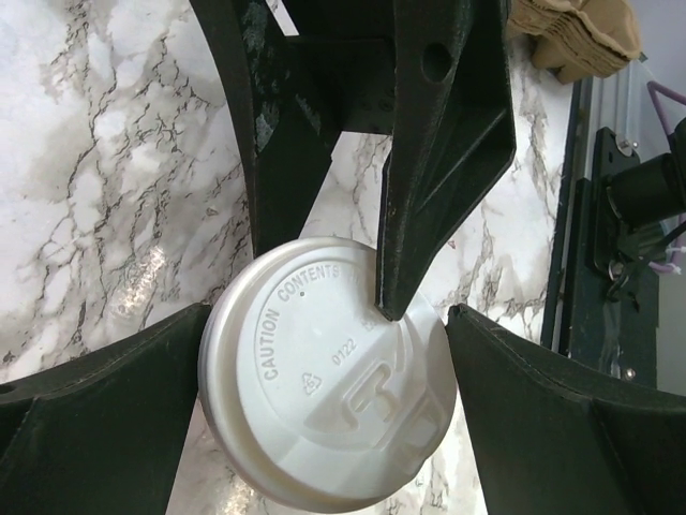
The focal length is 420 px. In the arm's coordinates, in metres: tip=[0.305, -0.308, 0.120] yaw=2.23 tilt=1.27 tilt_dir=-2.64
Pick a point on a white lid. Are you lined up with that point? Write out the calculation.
White lid: at (327, 397)
Going straight down, the gripper lands at: (327, 315)
Offset right in the image ≈ -0.005 m
Offset up in the image ≈ -0.029 m
Image right, in the arm's axes = (cos(yaw), sin(yaw)) = (cos(2.23), sin(2.23)) = (-0.612, 0.790)
Image up, in the arm's axes = (-sin(yaw), cos(yaw)) = (-0.790, -0.612)
Move = offset right · image right + offset up · image up = -0.005 · (-0.612, 0.790) + (-0.029) · (-0.790, -0.612) = (0.026, 0.014) m
New position = tip + move = (0.305, -0.308) + (0.026, 0.014) = (0.331, -0.294) m
Distance to move = √(0.026² + 0.014²) = 0.030 m
Lined up (within 0.02 m)? 0.030 ≥ 0.02, so no
